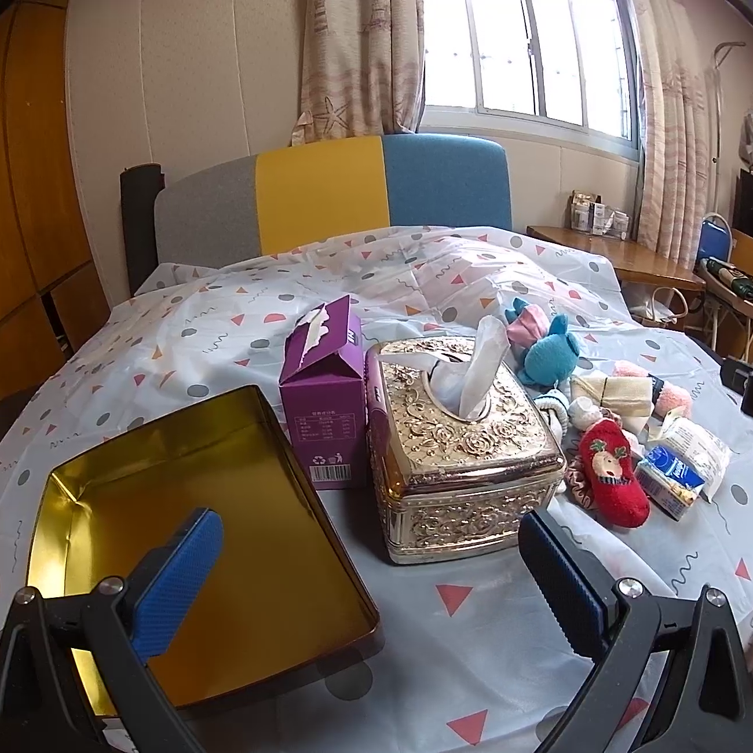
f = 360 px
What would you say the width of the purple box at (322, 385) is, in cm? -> About 6.0 centimeters across.
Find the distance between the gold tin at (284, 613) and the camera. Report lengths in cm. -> Maybe 22.0 centimeters.
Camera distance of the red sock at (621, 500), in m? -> The red sock at (621, 500) sits about 0.239 meters away.
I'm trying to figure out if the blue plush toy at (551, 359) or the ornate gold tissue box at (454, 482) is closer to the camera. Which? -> Closer: the ornate gold tissue box
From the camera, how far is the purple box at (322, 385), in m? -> Estimated at 0.245 meters.
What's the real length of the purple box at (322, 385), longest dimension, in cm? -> 15.8 centimeters.
